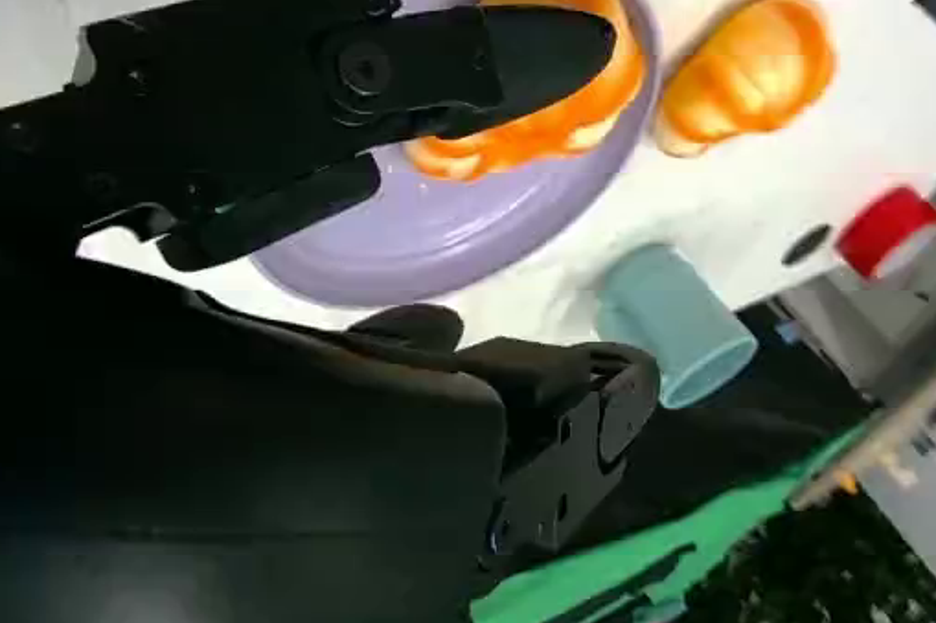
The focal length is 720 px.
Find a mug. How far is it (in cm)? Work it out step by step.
Pixel: (673, 324)
Edge pixels: (615, 265), (721, 384)
Size in the image = sqrt((721 - 615)**2 + (384 - 265)**2) = 159 px
Physical size ~ 11.8 cm
Distance = focal length * physical size / size in the image = 720 * 11.8 / 159 = 53.4 cm
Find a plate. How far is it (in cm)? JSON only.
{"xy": [409, 252], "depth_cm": 35.6}
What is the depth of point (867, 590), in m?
3.233
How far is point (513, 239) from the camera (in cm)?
38.1
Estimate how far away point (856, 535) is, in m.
3.227
